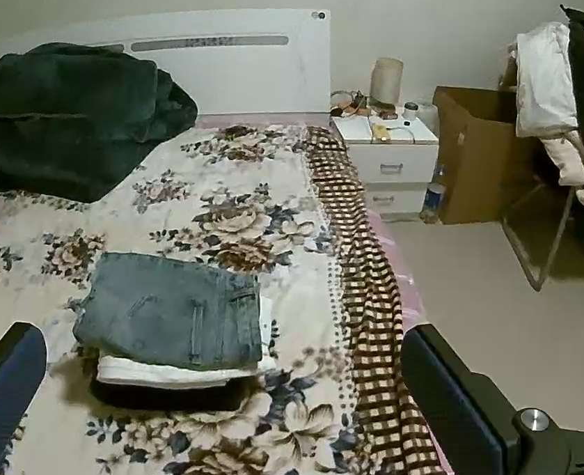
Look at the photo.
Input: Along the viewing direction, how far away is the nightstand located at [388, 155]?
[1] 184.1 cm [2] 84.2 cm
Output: [1] 184.1 cm
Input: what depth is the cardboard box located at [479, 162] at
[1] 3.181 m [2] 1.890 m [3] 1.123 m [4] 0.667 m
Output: [2] 1.890 m
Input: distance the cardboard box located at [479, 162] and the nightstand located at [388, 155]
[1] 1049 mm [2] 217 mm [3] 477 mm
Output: [3] 477 mm
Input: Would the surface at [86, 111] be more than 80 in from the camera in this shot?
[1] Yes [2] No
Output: [2] No
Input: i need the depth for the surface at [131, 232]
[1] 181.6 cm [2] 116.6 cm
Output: [2] 116.6 cm
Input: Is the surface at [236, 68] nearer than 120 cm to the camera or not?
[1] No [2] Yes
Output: [1] No
